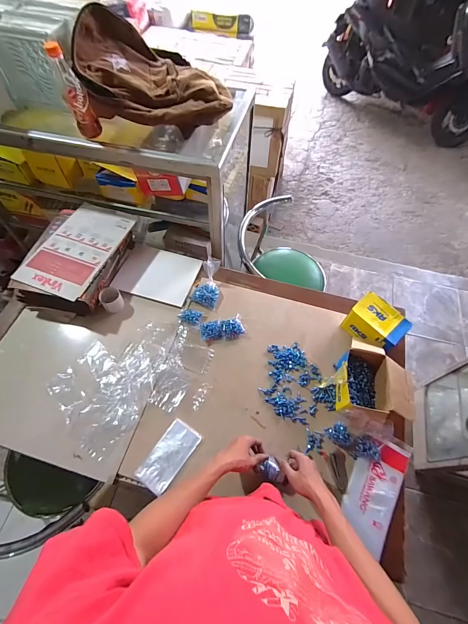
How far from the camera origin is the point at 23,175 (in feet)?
3.586

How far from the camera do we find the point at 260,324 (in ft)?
2.952

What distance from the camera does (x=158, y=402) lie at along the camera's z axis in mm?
796

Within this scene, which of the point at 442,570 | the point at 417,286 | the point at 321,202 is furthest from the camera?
the point at 321,202

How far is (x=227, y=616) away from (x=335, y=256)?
6.857 ft

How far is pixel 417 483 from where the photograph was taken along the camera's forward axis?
138.9 centimetres

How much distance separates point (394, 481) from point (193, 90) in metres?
1.137

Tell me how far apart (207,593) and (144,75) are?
1.071m

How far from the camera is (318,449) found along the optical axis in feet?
2.464

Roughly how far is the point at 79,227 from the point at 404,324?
3.318 ft

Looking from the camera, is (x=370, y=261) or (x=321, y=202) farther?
(x=321, y=202)

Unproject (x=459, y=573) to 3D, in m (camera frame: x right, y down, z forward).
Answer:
(0.954, 1.105, 1.275)

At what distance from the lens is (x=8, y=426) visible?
0.828 m

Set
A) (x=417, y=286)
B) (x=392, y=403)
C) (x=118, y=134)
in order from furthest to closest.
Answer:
(x=417, y=286), (x=118, y=134), (x=392, y=403)

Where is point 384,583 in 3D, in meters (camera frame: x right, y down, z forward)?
(0.221, 0.398, 0.442)

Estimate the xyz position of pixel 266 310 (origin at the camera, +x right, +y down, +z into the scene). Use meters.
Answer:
(0.100, -0.003, 0.922)

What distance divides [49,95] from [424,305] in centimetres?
204.4

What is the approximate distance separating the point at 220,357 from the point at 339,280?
4.270 ft

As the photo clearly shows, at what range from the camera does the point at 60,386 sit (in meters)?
0.804

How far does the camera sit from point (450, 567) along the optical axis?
128.5cm

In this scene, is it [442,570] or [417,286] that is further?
[417,286]

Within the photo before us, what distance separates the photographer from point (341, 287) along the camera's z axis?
1877 mm

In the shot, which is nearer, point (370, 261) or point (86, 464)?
point (86, 464)
